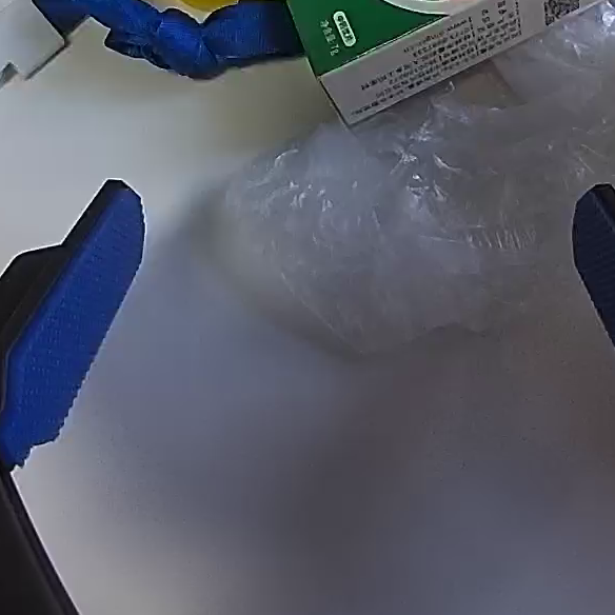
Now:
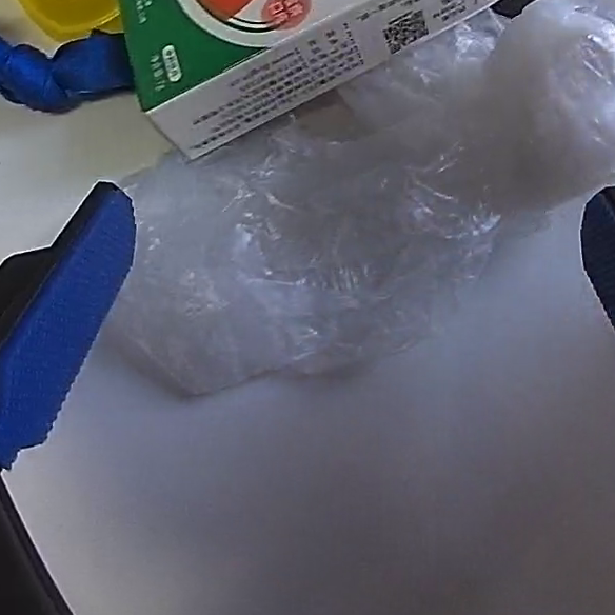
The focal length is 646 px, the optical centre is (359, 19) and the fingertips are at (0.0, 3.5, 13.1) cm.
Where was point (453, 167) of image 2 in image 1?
[612, 131]
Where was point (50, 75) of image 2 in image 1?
[200, 40]
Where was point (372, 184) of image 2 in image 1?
[538, 147]
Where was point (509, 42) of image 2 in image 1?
out of view
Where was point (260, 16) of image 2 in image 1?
out of view
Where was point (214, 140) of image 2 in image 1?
[375, 105]
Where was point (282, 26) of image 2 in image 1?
out of view
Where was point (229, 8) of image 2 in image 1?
out of view
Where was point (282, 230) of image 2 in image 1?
[448, 192]
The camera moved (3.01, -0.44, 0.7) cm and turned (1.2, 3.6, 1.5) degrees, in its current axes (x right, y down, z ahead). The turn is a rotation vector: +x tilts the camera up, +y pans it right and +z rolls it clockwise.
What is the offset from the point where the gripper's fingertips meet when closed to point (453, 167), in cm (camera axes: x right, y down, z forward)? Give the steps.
Same point in image 1: (612, 131)
Lens distortion: too large to triangulate
Depth ~ 13.9 cm
Right of the camera = (x - centre x) * depth / focal length = (453 - 359) * 13.9 / 646 = 2.0 cm
Down from the camera = (y - centre y) * depth / focal length = (167 - 19) * 13.9 / 646 = 3.2 cm
Offset = (right, down, depth) - fingertips = (2.0, 3.2, 13.9) - (0.0, 3.5, 13.1) = (2.0, -0.3, 0.8) cm
If I closed now, would that point be between the fingertips? maybe
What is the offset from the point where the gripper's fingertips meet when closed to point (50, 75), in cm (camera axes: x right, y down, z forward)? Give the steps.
Same point in image 1: (200, 40)
Lens distortion: too large to triangulate
Depth ~ 15.5 cm
Right of the camera ~ -8.1 cm
Down from the camera ~ 1.5 cm
Offset = (right, down, depth) - fingertips = (-8.1, 1.5, 15.5) - (0.0, 3.5, 13.1) = (-8.1, -2.0, 2.4) cm
If I closed now, would that point be between the fingertips? no
